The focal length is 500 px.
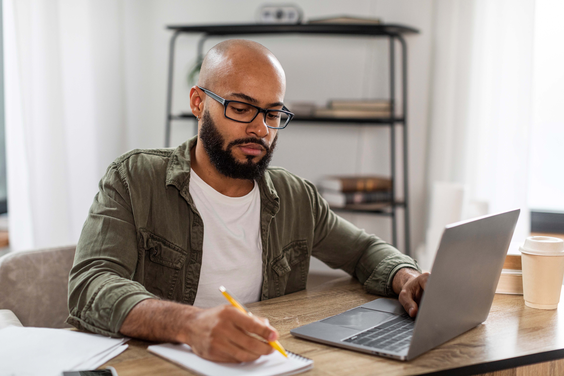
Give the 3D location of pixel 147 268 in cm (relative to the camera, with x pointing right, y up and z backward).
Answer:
(-33, -20, -124)

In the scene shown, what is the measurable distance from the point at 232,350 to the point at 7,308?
0.77 metres

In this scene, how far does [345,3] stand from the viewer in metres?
3.00

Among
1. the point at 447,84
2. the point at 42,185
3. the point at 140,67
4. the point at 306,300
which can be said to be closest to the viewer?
the point at 306,300

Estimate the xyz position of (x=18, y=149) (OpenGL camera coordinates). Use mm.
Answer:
(-1168, 170, -2213)

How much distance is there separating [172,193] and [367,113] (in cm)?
169

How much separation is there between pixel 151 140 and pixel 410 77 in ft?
5.60

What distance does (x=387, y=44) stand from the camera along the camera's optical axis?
2959mm

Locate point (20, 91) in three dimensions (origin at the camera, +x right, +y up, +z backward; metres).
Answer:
(-1.13, 0.42, -2.17)

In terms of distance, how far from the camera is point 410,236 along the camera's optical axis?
3041mm

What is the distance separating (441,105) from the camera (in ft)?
9.11

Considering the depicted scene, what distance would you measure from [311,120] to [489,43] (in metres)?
1.00

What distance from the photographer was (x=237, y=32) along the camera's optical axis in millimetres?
2908

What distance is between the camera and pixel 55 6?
2.41 metres

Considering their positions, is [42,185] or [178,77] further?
[178,77]

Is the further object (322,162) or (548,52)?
(322,162)

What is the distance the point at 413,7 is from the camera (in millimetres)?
2906

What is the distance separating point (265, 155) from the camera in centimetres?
136

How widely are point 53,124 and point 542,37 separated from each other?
250 centimetres

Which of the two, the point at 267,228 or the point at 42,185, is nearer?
the point at 267,228

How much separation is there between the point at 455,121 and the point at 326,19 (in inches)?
35.6

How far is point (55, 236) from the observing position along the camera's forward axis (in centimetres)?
237

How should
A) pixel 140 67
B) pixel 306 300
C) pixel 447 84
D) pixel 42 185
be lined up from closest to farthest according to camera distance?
pixel 306 300 < pixel 42 185 < pixel 447 84 < pixel 140 67
